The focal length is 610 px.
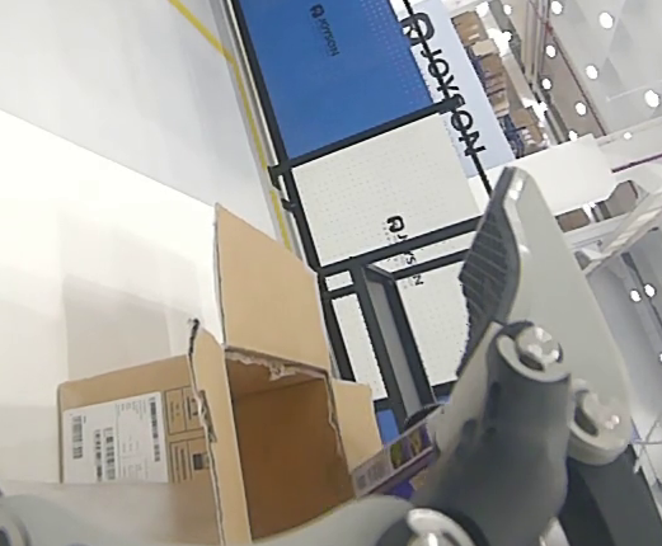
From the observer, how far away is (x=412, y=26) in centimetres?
360.5

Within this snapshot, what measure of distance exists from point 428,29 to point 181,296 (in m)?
3.318

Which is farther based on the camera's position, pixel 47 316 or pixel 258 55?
pixel 258 55

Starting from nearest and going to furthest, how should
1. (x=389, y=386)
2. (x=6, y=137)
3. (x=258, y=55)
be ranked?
1. (x=6, y=137)
2. (x=389, y=386)
3. (x=258, y=55)

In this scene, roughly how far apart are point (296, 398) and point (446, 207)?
2850 mm

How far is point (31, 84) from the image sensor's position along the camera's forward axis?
5.352 feet

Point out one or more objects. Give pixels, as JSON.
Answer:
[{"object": "box", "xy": [242, 408]}]

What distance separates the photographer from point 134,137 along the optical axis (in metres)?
2.173

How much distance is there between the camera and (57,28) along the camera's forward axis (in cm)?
184.1

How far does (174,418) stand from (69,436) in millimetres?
113

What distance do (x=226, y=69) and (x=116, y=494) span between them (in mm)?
3352

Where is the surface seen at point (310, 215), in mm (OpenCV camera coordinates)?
(-115, -335, 3651)

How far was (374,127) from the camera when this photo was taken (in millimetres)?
3591

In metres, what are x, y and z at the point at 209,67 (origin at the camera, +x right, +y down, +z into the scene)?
(-0.654, -1.121, 3.213)

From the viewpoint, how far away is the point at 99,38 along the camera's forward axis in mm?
2106

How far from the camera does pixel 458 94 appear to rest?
137.21 inches

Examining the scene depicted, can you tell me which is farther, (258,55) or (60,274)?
(258,55)

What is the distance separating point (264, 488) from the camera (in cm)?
69.7
